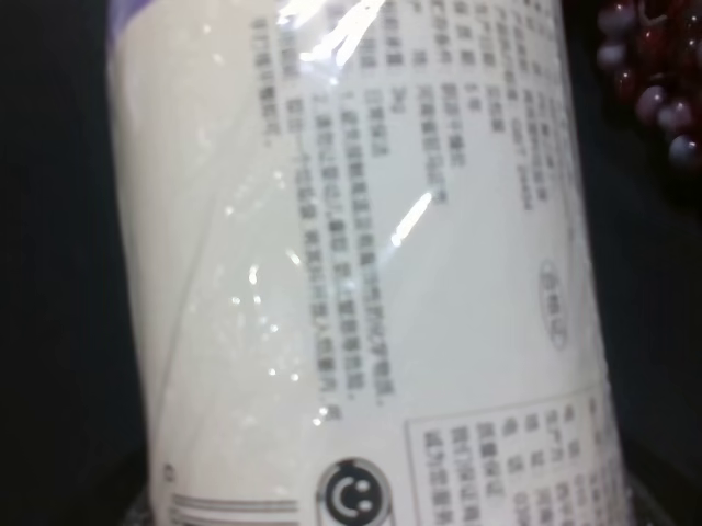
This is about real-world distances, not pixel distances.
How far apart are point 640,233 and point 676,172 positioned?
38 mm

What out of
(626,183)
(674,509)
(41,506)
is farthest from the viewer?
(626,183)

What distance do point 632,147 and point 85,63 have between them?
28.2cm

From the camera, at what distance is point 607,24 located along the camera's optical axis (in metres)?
0.332

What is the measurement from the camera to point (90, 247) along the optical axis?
0.324 metres

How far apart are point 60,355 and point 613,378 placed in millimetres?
256

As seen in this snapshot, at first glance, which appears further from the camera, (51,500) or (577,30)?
(577,30)

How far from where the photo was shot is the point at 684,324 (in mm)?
320

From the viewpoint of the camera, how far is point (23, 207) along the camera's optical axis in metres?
0.327

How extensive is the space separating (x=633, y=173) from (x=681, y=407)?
0.377ft

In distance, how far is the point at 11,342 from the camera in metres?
0.312

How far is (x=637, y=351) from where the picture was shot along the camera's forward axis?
0.316 metres

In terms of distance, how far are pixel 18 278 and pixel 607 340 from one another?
28.0cm

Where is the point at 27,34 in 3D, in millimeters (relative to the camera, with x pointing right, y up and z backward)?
(-168, 119, -348)

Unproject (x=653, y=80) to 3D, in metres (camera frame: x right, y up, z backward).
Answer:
(0.146, 0.090, -0.329)

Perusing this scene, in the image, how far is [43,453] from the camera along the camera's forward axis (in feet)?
0.987

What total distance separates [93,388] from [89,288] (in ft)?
0.154

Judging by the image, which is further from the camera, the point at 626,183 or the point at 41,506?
the point at 626,183

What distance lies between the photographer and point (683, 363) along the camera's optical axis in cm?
31.5

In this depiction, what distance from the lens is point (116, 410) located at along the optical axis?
307 millimetres

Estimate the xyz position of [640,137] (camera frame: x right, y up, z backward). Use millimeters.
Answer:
(145, 64, -341)

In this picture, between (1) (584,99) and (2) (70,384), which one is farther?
(1) (584,99)

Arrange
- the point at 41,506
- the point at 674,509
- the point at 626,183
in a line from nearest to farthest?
the point at 674,509, the point at 41,506, the point at 626,183
